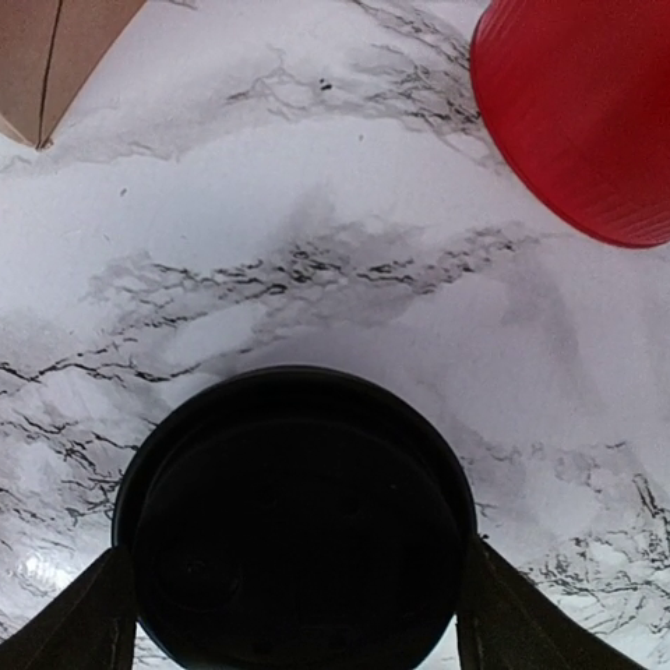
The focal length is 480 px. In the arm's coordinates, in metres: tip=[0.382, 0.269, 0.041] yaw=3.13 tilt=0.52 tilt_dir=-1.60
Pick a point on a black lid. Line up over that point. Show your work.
Black lid: pixel (295, 517)
Where the gripper would land: (296, 574)
Gap right in the picture ≈ 0.000 m
Gap up in the picture ≈ 0.016 m
Picture right, in the arm's axes = (cos(yaw), sin(yaw)) = (cos(3.13), sin(3.13)) = (-1.000, 0.012)
Picture up, in the arm's axes = (-sin(yaw), cos(yaw)) = (-0.012, -1.000)
Move = gap right * picture right + gap up * picture up = 0.000 * (-1.000, 0.012) + 0.016 * (-0.012, -1.000) = (0.000, -0.016) m
New position = tip + move = (0.382, 0.269) + (0.000, -0.016) = (0.382, 0.253) m
Length of the move = sqrt(0.000^2 + (-0.016)^2) = 0.016 m
Lined up to begin with (within 0.02 m)? 0.016 < 0.02, so yes
